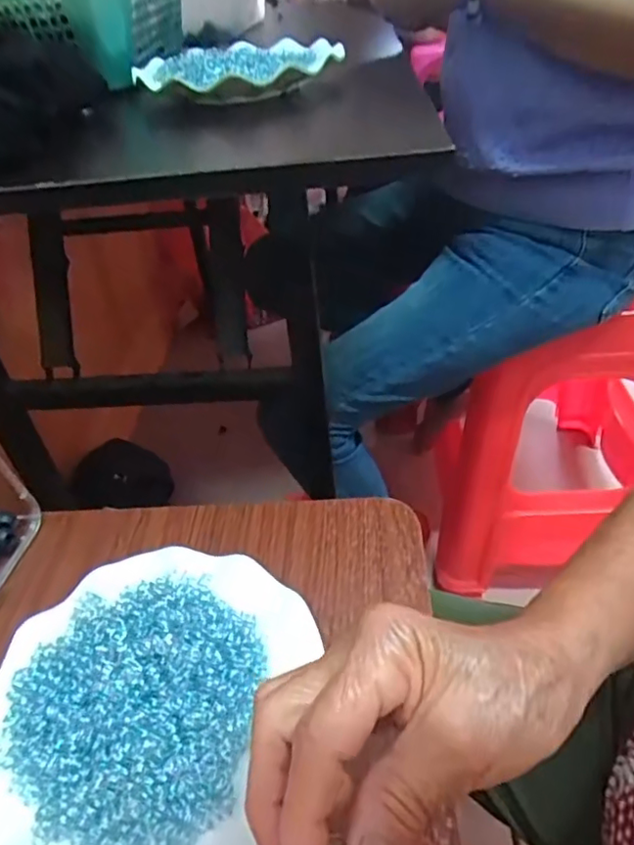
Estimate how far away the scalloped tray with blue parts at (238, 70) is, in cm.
54.2
